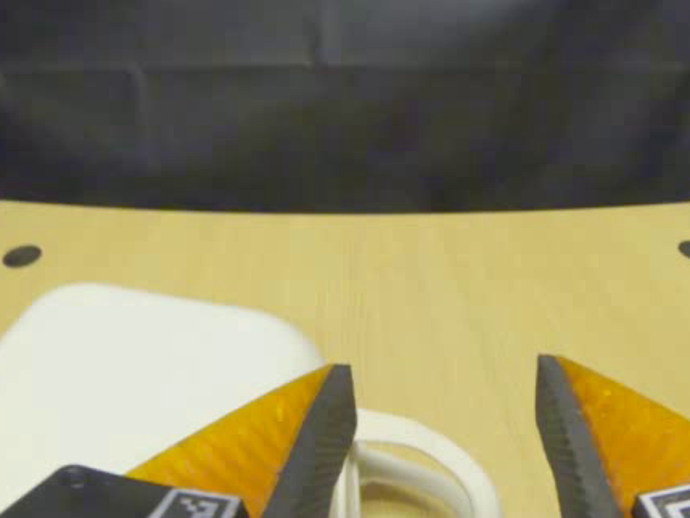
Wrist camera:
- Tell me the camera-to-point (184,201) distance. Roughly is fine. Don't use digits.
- ninety-five centimetres
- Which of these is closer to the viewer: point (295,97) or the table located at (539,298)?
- the table located at (539,298)
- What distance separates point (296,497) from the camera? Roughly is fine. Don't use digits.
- nine centimetres
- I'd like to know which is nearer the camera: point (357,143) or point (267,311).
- point (267,311)
